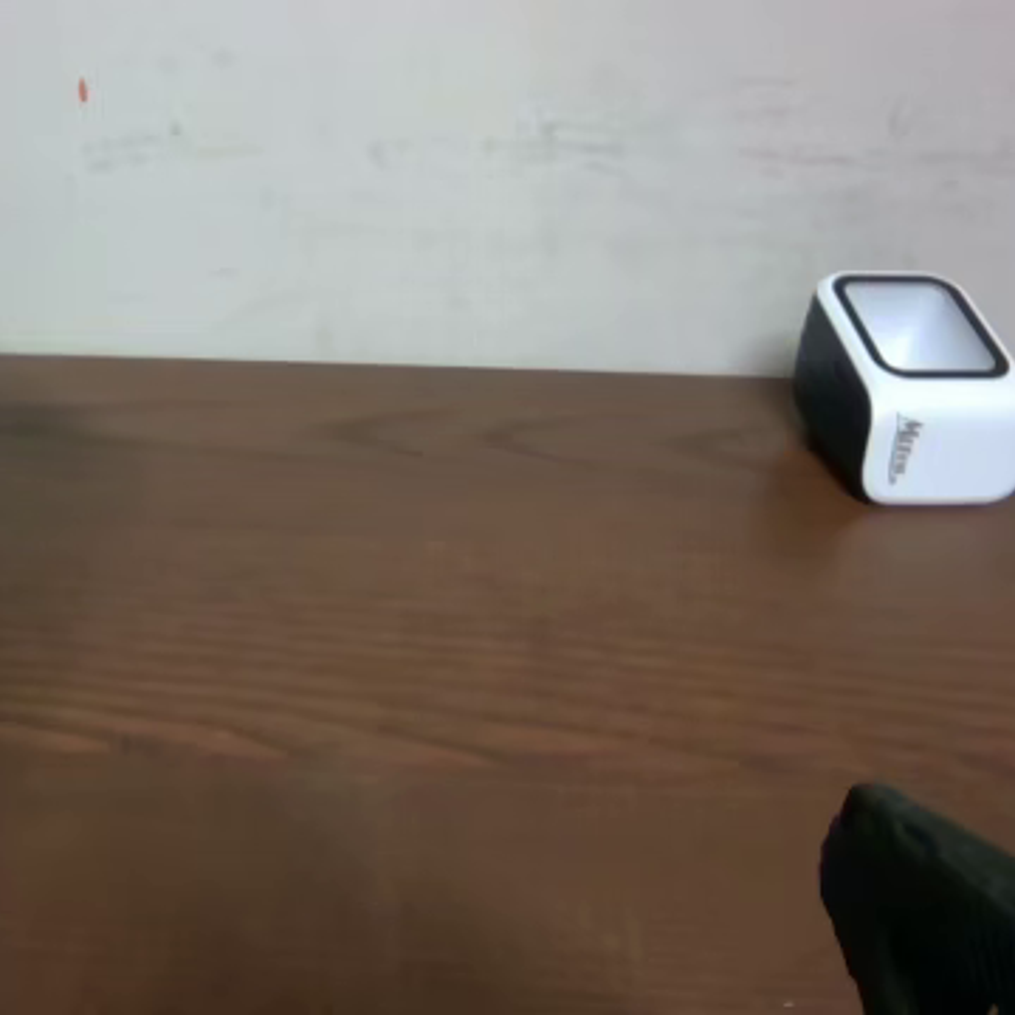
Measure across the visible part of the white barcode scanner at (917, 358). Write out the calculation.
Physical size ≈ 12.6 cm
Endpoints: (917, 274), (917, 503)
Apparent size = 503 − 274 = 229 px
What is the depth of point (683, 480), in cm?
48.6
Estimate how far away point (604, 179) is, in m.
0.547
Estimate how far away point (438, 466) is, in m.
0.494
